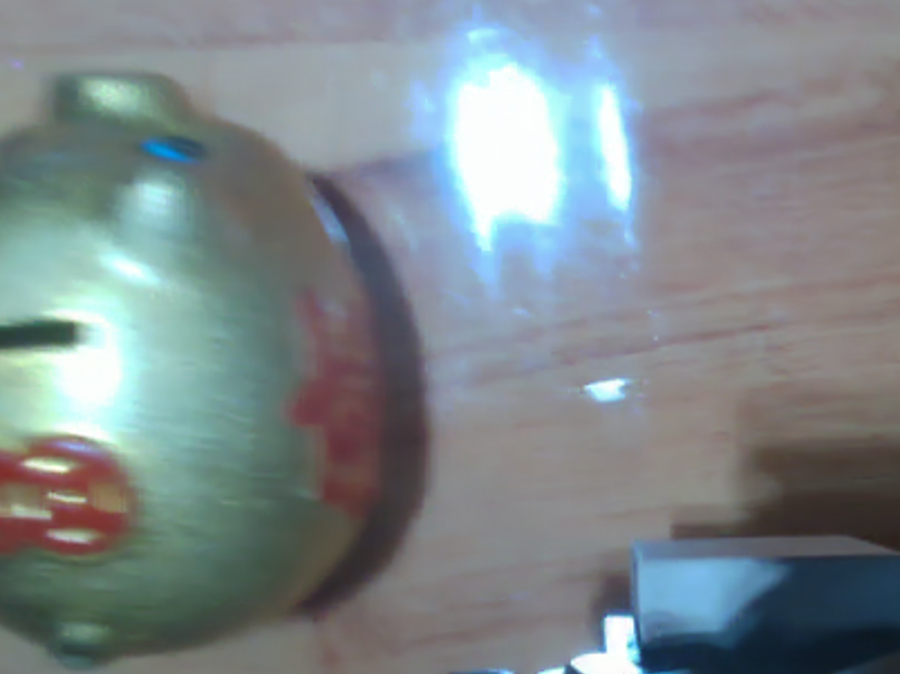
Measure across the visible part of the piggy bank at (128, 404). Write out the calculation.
Real span ≈ 15.7 cm
Endpoints: (73, 75), (169, 649)
Span in pixels = √((169 - 73)² + (649 - 75)²) = 582 px
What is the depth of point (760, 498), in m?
0.352
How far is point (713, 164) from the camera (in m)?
0.338
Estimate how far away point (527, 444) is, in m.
0.353
